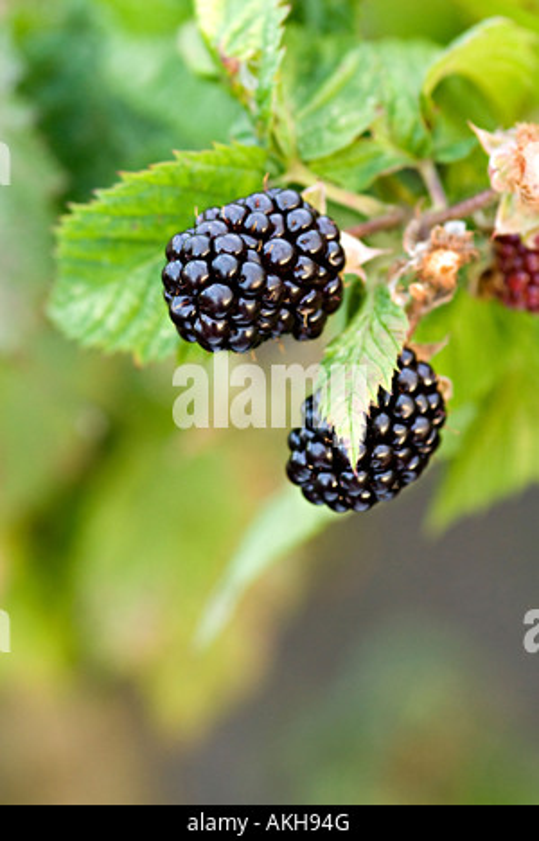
Prompt: How much jaw opening does the ripe black blackberry @ (254, 274) require? [cm]
Response: 1.9

Prompt: How far back from the lens is the ripe black blackberry @ (254, 274)? [cm]
Response: 20.5

